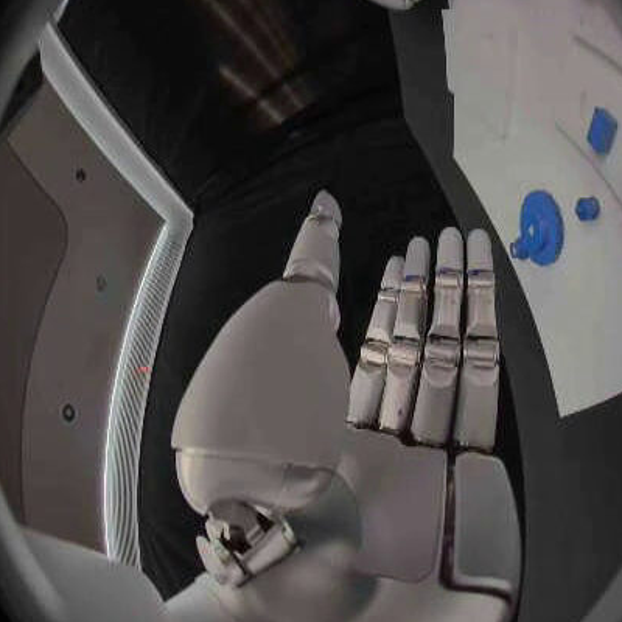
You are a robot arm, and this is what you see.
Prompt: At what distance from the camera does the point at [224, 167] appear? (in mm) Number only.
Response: 1336

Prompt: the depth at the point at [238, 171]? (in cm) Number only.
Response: 136.8

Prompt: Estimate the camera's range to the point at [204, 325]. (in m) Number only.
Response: 1.130

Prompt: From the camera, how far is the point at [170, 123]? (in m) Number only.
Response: 1.036

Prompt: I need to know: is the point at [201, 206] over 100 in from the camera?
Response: No

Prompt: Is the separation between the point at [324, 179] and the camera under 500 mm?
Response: No

